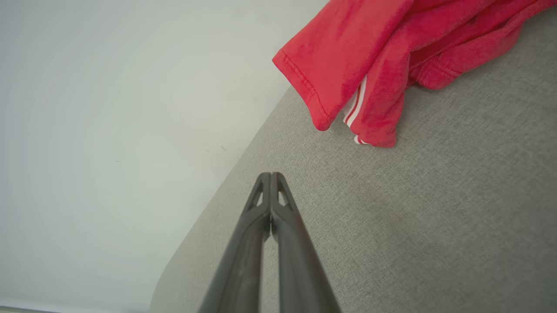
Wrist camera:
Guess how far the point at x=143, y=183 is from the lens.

Roughly 66.7 cm from the viewpoint.

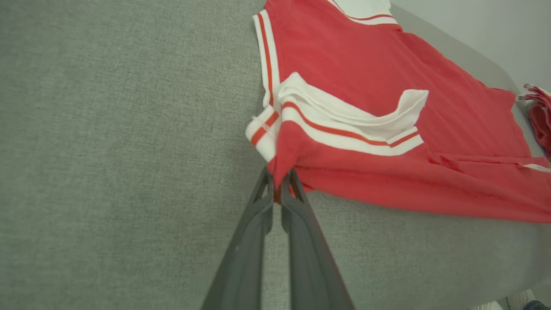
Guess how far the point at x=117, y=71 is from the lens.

Roughly 12.9 cm from the viewpoint.

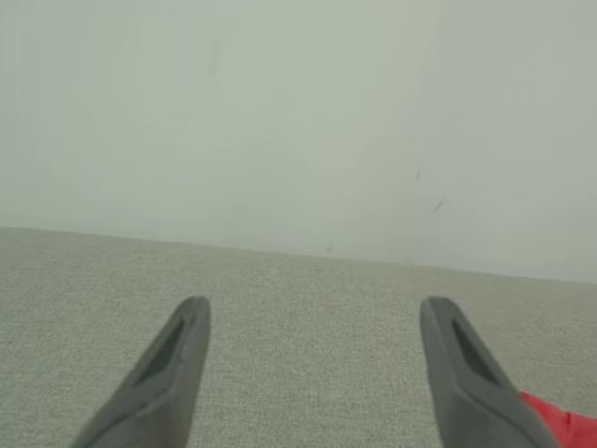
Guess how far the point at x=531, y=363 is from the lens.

Roughly 32.6 cm from the viewpoint.

